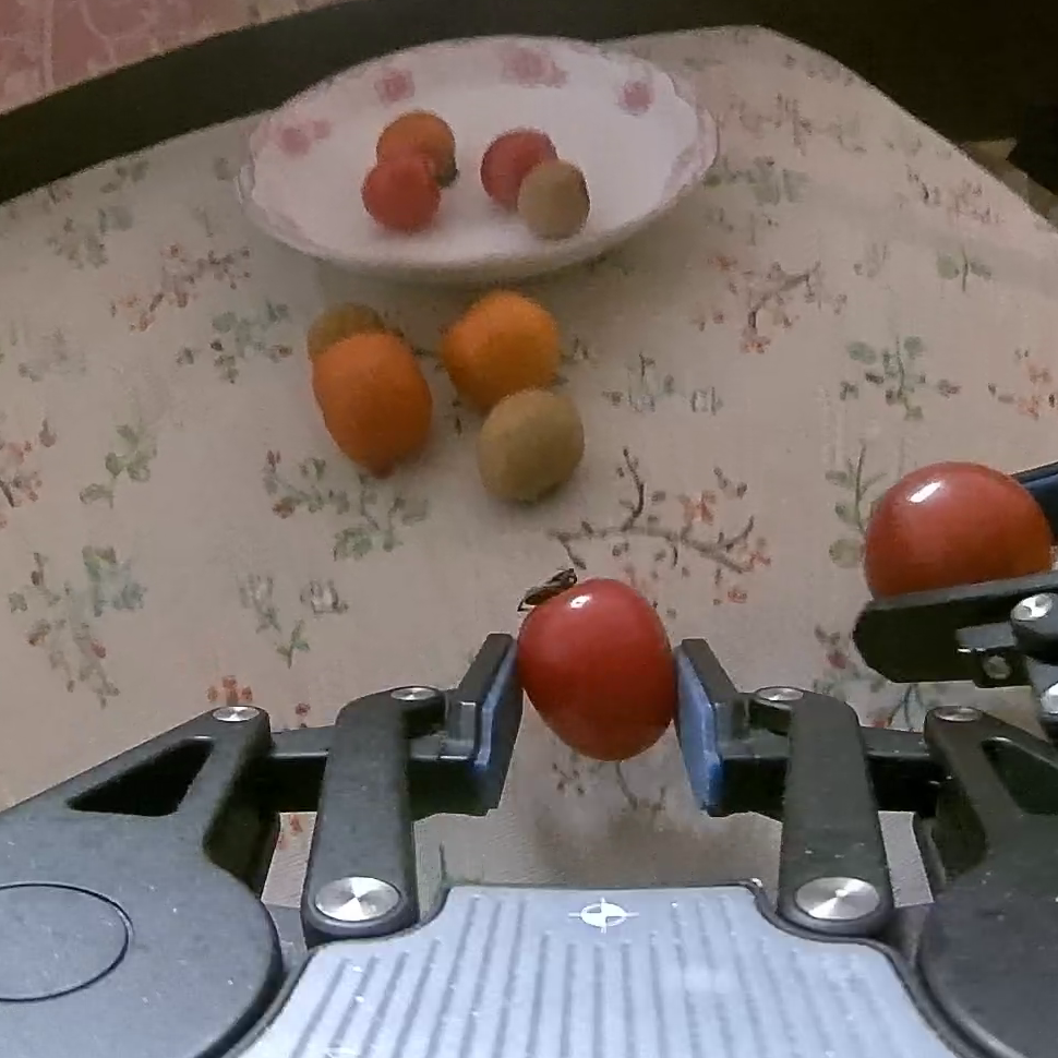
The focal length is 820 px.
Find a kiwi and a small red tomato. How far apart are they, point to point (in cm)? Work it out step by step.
Kiwi: at (531, 445), depth ≈ 20.9 cm
Small red tomato: at (600, 672), depth ≈ 13.9 cm
Difference in the image plane ≈ 4.5 cm
Depth difference = 20.9 − 13.9 = 7.0 cm
Total distance = √(difference in the image plane² + depth difference²) = √(4.5² + 7.0²) = 8.3 cm
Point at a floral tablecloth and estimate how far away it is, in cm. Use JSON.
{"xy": [60, 519], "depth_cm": 20.7}
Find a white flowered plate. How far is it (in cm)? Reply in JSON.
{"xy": [671, 105], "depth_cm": 31.3}
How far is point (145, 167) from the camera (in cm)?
33.6
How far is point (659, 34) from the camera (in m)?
0.42
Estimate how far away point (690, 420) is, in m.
0.24
